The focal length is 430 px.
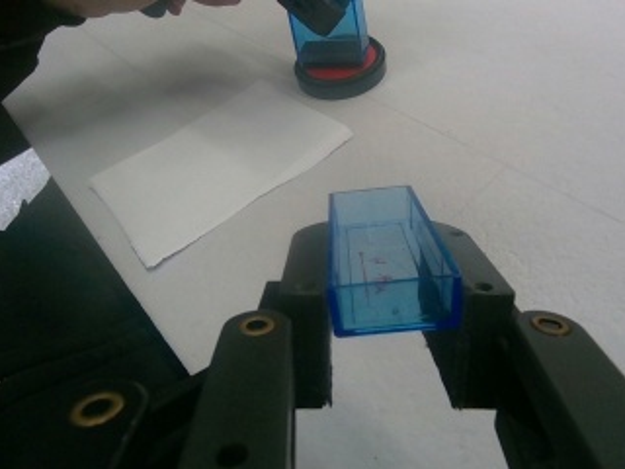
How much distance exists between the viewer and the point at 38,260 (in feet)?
0.906

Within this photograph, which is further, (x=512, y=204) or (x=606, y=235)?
(x=512, y=204)

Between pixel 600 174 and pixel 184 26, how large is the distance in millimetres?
389

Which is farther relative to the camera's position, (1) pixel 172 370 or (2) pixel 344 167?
(2) pixel 344 167

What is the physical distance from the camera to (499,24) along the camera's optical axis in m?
0.324

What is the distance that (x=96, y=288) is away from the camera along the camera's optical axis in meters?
0.254

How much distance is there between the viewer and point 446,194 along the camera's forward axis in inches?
9.21

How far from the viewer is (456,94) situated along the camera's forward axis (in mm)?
283

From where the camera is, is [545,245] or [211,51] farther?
[211,51]

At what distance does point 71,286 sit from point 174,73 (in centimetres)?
20.7

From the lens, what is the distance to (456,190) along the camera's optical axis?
234 millimetres

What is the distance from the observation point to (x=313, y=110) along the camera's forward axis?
0.994 feet

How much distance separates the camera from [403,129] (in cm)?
27.3

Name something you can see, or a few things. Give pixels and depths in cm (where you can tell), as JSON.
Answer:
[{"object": "clear blue stamp cap", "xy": [389, 264]}, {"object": "dark sleeve", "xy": [14, 294], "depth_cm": 26.0}]

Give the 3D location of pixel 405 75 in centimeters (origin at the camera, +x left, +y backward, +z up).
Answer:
(-6.8, -30.7, 11.7)

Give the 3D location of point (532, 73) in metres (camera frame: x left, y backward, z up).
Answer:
(-0.151, -0.281, 0.111)

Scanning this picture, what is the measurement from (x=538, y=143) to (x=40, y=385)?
0.975 ft

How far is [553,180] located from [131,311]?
24.4cm
